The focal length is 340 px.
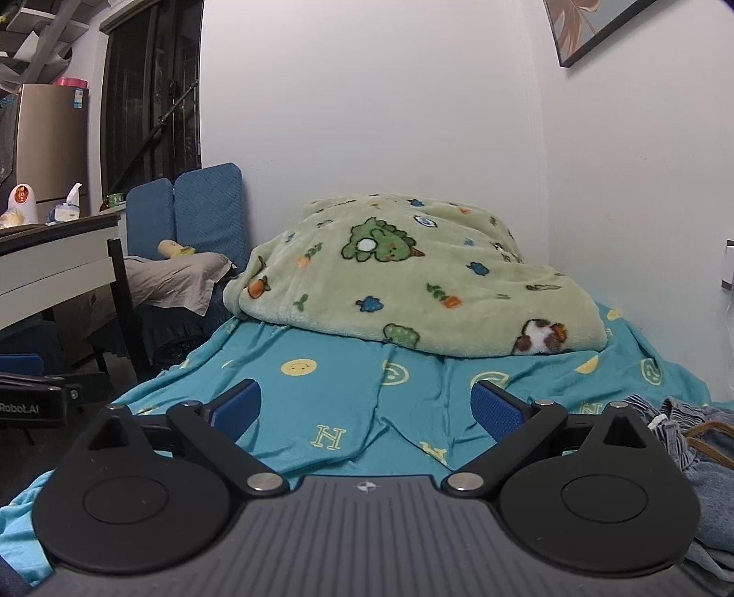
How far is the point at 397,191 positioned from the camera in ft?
4.091

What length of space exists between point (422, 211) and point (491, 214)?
0.332m

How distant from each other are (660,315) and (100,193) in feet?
8.335

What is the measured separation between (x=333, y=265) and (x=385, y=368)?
1.022ft

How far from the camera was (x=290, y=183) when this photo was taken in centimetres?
129.5

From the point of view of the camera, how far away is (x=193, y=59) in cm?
127.5

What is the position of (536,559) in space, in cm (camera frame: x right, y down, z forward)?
(2.5, 3.8, 3.5)

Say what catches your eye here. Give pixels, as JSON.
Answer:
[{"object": "denim garment", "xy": [707, 464]}]

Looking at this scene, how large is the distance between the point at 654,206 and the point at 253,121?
142.1 cm

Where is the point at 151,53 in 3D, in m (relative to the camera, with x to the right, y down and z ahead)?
(-1.236, -1.401, 1.252)

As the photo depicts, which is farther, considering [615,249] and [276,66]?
[276,66]

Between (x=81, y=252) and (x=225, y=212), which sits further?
(x=225, y=212)

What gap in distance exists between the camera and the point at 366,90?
1.150 meters

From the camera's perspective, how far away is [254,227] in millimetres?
1367

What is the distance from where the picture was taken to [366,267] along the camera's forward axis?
75.7cm

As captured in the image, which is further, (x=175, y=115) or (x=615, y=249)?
(x=175, y=115)

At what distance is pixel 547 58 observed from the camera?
0.884m

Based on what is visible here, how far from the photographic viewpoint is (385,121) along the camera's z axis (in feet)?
3.862
